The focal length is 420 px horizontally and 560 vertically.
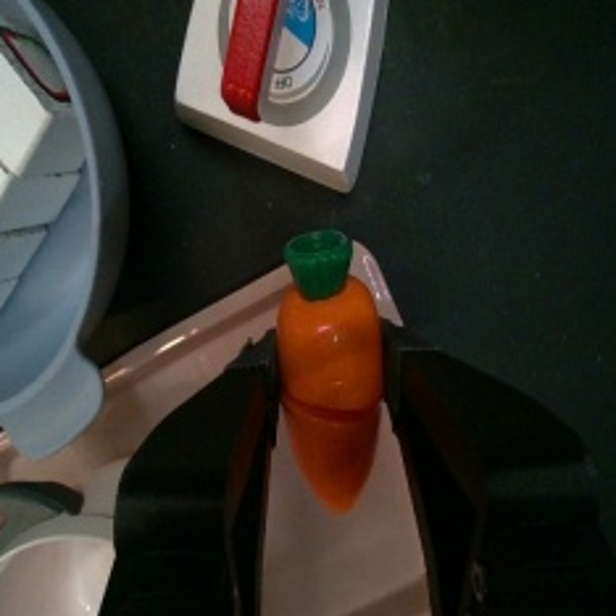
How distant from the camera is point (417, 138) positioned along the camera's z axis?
0.17m

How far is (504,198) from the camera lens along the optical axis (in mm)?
171

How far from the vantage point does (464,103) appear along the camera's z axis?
0.17m

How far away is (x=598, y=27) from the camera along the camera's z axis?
16.0 cm

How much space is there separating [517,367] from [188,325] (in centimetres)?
14.3

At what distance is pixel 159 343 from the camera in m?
0.17

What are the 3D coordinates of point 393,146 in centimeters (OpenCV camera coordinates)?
(3.5, -5.0, 16.8)

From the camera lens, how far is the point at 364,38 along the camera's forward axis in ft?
0.46

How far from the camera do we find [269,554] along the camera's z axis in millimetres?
198

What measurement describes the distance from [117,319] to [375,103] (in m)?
0.13

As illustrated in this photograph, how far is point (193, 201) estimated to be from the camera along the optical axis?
174mm

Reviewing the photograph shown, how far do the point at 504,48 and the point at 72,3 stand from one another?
6.90 inches

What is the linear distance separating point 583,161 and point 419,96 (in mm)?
71

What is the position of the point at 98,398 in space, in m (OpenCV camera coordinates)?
(-0.069, 0.022, 0.135)

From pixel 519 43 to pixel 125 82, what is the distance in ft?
0.53

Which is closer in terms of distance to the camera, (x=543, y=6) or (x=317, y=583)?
(x=543, y=6)

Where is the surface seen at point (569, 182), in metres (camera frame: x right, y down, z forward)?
(0.109, -0.039, 0.169)

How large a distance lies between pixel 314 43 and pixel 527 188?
9.9 centimetres

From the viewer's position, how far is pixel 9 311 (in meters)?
0.17
